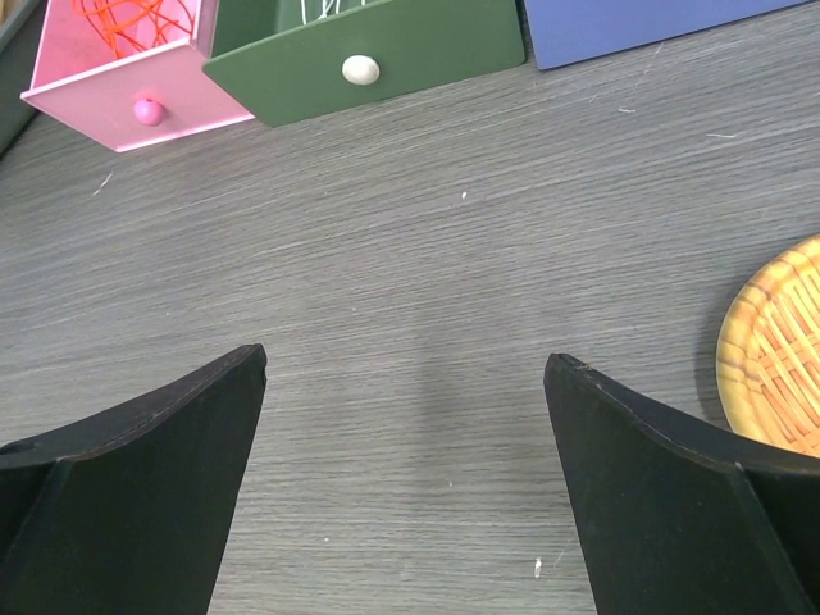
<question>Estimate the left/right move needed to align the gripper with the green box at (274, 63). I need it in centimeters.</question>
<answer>7.8 centimeters to the left</answer>
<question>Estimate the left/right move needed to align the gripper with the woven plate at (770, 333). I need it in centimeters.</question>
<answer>14.5 centimeters to the right</answer>
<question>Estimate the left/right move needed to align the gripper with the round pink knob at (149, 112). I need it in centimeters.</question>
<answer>17.9 centimeters to the left</answer>
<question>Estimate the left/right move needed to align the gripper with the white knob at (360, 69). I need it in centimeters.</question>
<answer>2.7 centimeters to the left</answer>
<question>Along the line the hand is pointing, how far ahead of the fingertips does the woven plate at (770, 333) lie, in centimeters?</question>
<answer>about 3.7 centimeters</answer>
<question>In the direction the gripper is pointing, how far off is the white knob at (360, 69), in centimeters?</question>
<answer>about 20.4 centimeters</answer>
